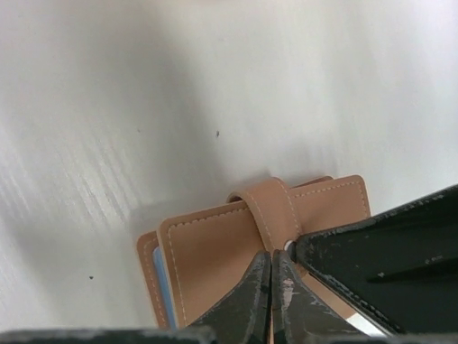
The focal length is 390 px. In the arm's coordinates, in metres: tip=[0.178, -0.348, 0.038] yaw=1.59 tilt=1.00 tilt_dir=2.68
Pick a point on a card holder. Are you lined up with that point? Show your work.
Card holder: pixel (240, 250)
Spot straight below the gripper: (231, 249)
Gap right in the picture ≈ -0.009 m (measured in the arm's xy plane; from this camera angle, the point appears right of the landing spot)
Gap up in the picture ≈ 0.003 m
Picture right, in the arm's axes = (cos(yaw), sin(yaw)) = (cos(1.59), sin(1.59)) = (-0.019, 1.000)
Picture up, in the arm's axes = (-sin(yaw), cos(yaw)) = (-1.000, -0.019)
Move = gap right · picture right + gap up · picture up = -0.009 · (-0.019, 1.000) + 0.003 · (-1.000, -0.019) = (-0.003, -0.009) m
New position = tip + move = (0.178, -0.348) + (-0.003, -0.009) = (0.175, -0.357) m
Distance to move = √((-0.003)² + (-0.009)²) = 0.009 m
Lined up (within 0.02 m)? 0.009 < 0.02, so yes
